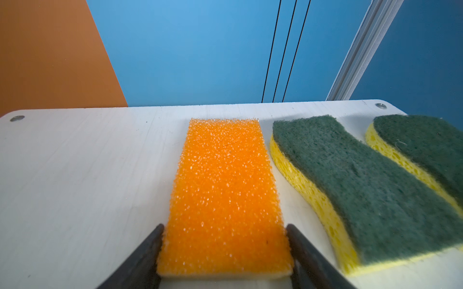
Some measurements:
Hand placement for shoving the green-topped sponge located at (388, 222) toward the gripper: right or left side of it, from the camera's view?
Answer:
Right.
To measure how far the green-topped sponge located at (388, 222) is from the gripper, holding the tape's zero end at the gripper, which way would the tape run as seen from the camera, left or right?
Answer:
Right.
